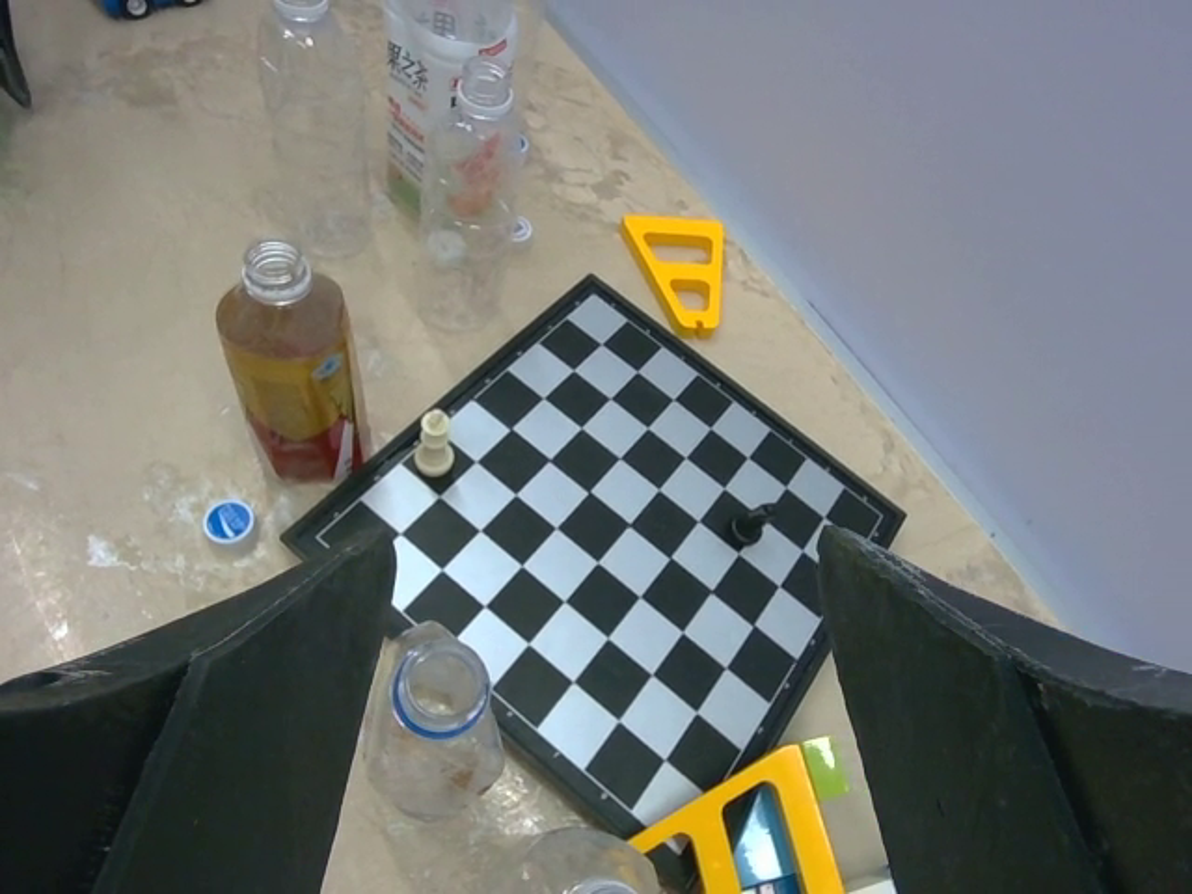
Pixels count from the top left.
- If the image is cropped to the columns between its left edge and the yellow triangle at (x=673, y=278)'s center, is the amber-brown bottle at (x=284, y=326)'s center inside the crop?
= yes
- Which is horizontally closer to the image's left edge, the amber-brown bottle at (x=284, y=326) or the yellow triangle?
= the amber-brown bottle
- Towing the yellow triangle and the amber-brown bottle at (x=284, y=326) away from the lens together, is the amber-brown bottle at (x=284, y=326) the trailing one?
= yes
